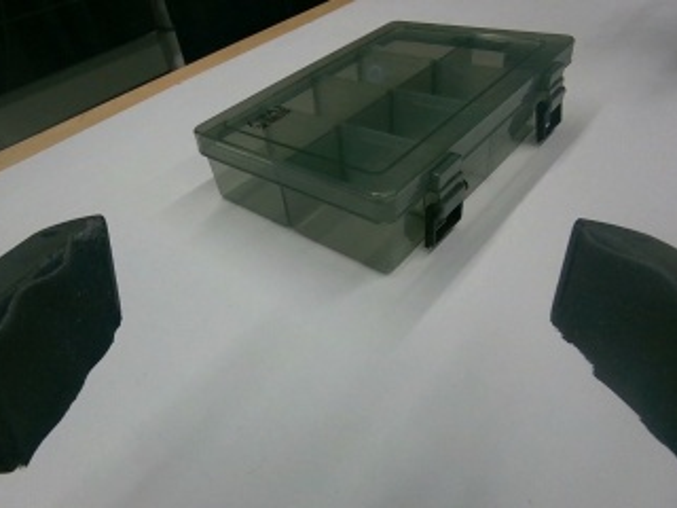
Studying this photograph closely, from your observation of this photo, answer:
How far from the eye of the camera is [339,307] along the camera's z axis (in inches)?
8.10

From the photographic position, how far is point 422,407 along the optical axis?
16.6 cm

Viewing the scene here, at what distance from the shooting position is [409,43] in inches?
13.30

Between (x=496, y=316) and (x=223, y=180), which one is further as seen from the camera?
(x=223, y=180)

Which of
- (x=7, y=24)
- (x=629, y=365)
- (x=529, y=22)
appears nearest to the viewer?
(x=629, y=365)

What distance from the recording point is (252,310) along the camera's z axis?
0.686 feet

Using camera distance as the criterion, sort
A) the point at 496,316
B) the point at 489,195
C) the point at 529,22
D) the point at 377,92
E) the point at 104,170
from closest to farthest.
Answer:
1. the point at 496,316
2. the point at 489,195
3. the point at 377,92
4. the point at 104,170
5. the point at 529,22

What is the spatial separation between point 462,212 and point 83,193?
249 mm

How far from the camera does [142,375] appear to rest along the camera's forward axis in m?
0.186

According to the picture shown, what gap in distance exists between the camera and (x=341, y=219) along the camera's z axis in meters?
0.216

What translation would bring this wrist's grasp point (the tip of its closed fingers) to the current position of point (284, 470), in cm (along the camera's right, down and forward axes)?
(-1.4, 7.7, 4.5)

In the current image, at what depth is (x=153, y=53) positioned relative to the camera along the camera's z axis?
5.462 feet

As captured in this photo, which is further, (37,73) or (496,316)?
(37,73)

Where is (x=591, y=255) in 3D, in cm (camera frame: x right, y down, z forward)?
(4.1, 0.0, 7.8)

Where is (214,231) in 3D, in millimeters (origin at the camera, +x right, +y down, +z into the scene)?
(-71, -13, 257)

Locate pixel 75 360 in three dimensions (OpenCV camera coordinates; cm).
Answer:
(-4.4, 1.8, 7.3)

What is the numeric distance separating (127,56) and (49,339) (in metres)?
1.851

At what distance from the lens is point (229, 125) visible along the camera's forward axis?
0.254 metres

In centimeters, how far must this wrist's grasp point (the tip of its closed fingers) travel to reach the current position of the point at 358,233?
10.7

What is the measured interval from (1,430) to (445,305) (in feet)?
0.556

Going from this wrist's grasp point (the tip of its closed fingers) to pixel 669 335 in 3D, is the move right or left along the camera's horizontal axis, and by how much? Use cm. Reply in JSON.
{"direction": "right", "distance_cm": 4.9}

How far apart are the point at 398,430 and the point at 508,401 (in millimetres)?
40

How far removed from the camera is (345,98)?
0.297 m

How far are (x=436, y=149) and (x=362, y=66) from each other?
0.153 metres

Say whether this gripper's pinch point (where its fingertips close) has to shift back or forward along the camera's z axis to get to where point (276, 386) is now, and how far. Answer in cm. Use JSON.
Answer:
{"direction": "forward", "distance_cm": 7.0}

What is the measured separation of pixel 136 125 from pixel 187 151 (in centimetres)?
8.1

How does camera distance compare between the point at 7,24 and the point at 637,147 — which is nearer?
the point at 637,147
